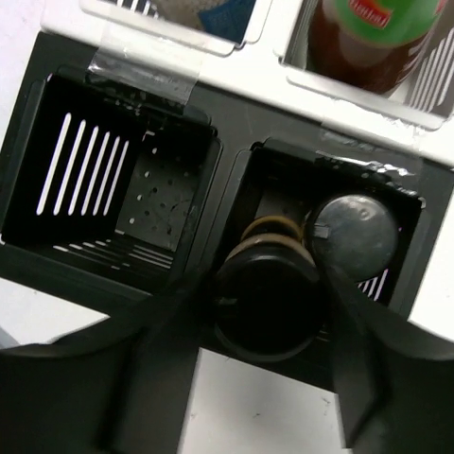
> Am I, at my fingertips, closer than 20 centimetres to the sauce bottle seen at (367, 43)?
yes
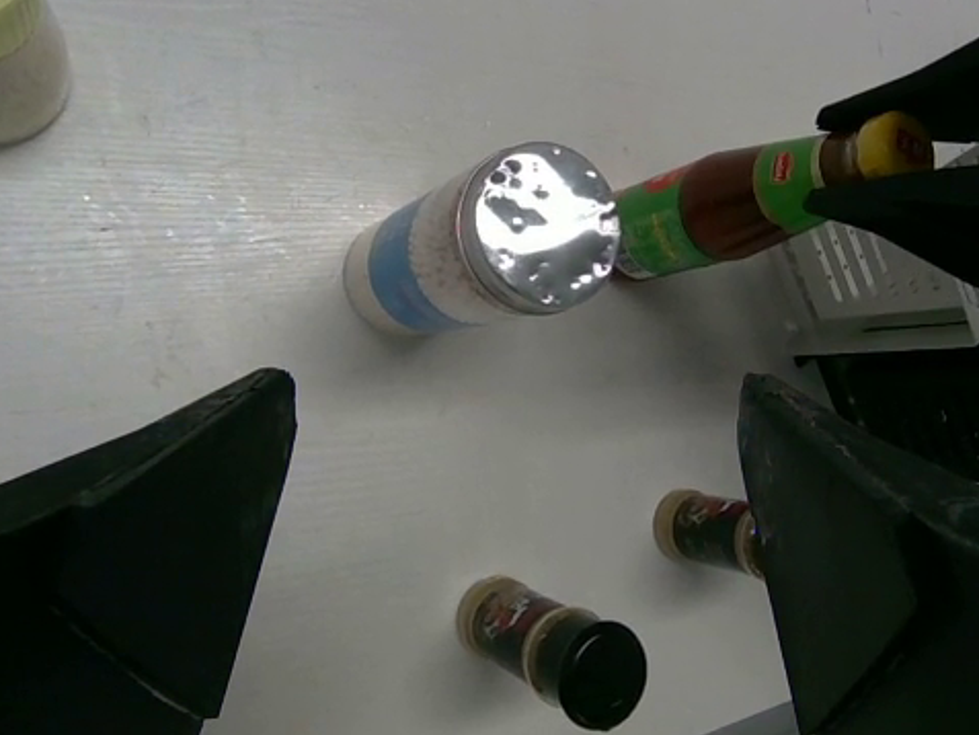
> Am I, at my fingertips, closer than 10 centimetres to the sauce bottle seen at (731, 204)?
no
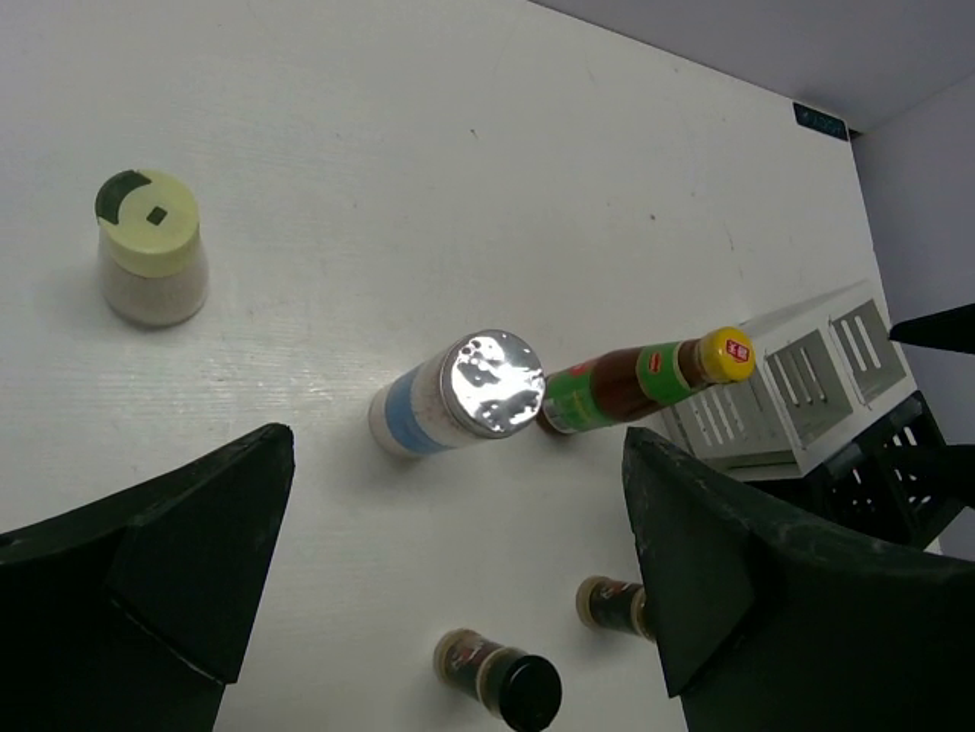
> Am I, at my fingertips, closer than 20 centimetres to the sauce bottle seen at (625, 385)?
no
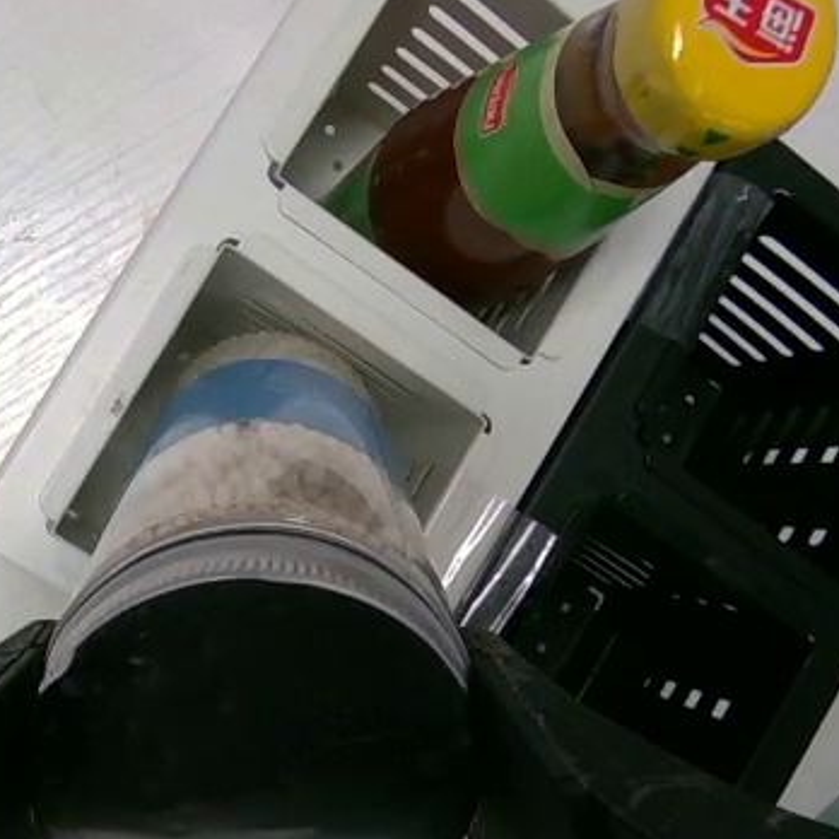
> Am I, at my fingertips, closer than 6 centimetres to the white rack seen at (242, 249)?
no
